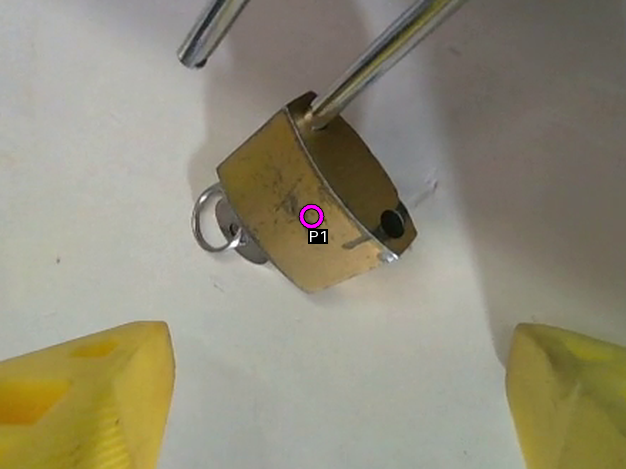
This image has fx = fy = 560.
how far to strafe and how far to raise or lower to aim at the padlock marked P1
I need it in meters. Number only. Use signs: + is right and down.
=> -0.005, -0.023
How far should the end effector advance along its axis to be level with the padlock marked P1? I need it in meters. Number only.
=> 0.007
